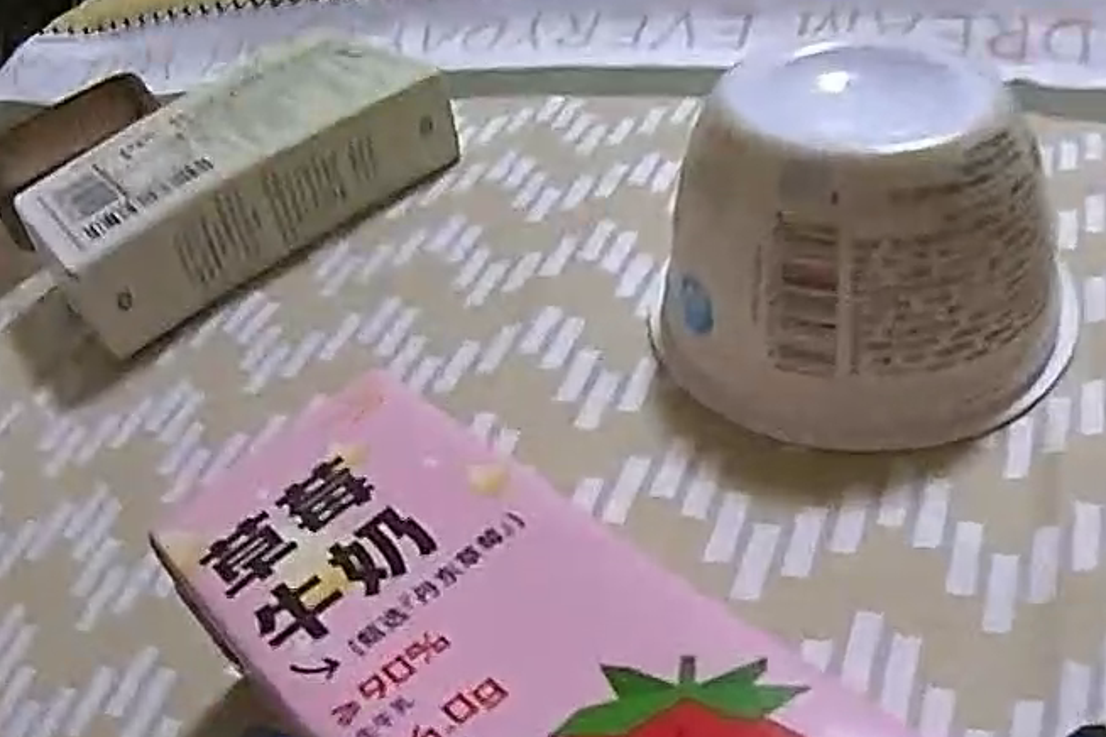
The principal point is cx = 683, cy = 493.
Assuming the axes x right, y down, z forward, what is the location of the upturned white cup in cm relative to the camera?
[3.3, -3.7, 17.7]
